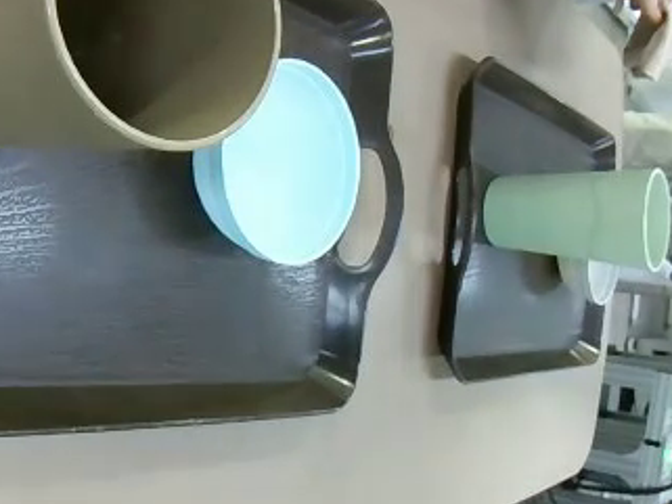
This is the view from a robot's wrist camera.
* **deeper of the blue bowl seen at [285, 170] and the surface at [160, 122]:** The blue bowl seen at [285, 170]
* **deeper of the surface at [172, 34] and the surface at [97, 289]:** The surface at [97, 289]
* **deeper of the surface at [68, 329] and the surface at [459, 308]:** The surface at [459, 308]
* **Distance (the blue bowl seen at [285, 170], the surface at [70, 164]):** 12 cm
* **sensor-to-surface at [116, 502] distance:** 40 cm
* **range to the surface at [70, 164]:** 36 cm
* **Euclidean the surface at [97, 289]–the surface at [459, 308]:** 38 cm
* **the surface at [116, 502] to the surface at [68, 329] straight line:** 11 cm
